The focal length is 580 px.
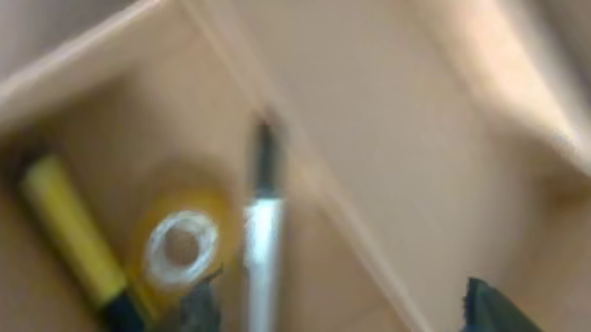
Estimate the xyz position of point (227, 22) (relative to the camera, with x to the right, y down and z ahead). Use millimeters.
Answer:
(-25, -54, 217)

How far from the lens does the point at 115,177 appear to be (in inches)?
12.54

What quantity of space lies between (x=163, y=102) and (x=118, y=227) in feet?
0.230

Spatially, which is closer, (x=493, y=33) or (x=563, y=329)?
(x=493, y=33)

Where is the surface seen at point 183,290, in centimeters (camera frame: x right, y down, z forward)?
(-5.8, 6.4, 32.1)

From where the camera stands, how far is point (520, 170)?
1.090 ft

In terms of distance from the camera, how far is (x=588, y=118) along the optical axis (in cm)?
33.1

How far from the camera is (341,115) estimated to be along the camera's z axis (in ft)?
0.796

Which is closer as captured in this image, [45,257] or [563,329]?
[45,257]

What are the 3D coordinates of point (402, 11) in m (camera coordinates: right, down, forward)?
(0.056, -0.081, 0.294)

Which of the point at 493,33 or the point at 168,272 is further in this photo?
the point at 168,272

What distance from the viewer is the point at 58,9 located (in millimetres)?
309

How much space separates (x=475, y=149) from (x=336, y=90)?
104 mm

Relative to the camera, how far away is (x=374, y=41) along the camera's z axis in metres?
0.271

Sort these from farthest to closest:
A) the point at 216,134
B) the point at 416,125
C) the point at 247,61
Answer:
the point at 216,134 > the point at 416,125 > the point at 247,61

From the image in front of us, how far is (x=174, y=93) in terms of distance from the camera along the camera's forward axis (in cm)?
31.6

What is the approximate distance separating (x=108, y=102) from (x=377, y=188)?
15.6 centimetres

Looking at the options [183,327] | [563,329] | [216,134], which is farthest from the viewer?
[563,329]

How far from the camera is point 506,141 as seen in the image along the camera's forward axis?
1.083 ft

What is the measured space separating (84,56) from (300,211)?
0.146 meters

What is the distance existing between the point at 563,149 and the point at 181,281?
23.0 centimetres

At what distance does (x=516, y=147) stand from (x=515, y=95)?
4.0 cm

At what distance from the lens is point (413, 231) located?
0.253 m
